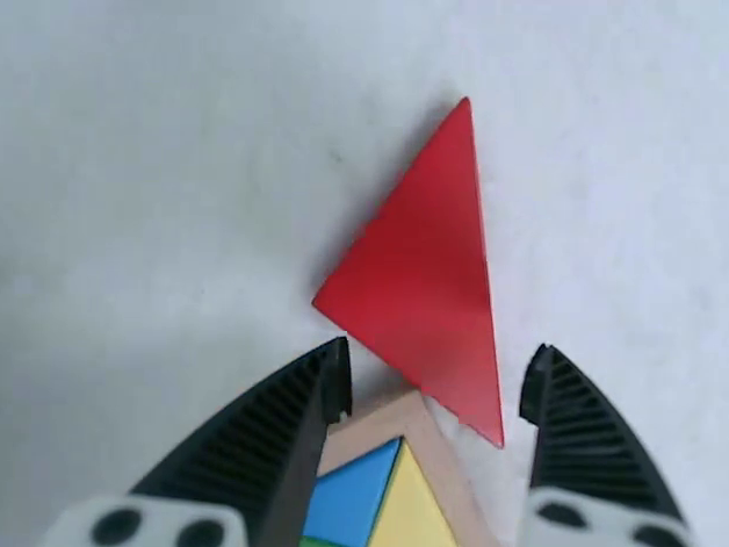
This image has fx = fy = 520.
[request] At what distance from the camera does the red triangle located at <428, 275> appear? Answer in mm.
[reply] 145 millimeters
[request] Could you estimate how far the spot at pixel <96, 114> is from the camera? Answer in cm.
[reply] 13.9 centimeters
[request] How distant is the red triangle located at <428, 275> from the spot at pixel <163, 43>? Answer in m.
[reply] 0.092 meters
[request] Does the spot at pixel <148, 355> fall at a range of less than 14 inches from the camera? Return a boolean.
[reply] True
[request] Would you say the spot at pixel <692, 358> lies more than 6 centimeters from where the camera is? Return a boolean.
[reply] True
